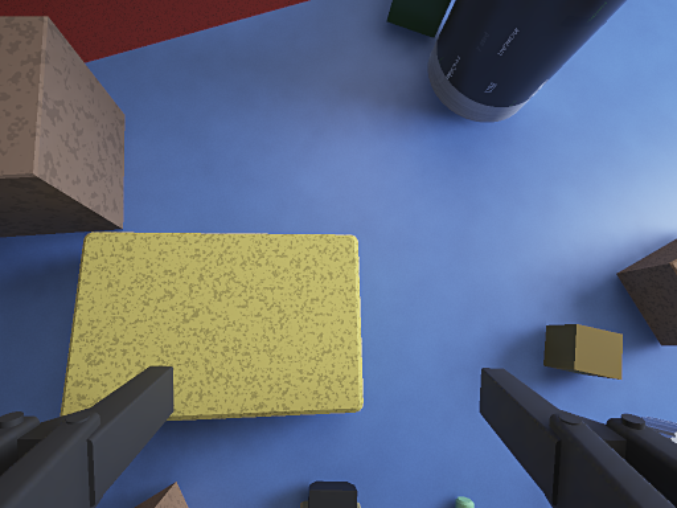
Is point [79, 69] in front of point [470, 134], as seen from the camera?
Yes
From the camera's viewpoint, is the block at [583, 351] closer in than the sponge at [220, 322]?
No
Let me know the depth of point [265, 405]. [centimetres] Leave out the unit.
14.1
How far is point [370, 390] from where the picture was taken (centimetres)? Leave out the unit.
17.6
What is the depth value of point [645, 310] (centimetres)? Leave out the unit.
19.5
I'd like the distance from the camera to point [643, 340]. [centimetres] Leave out the unit.
19.7
30 cm: is point [377, 136] farther than that from the camera?
No
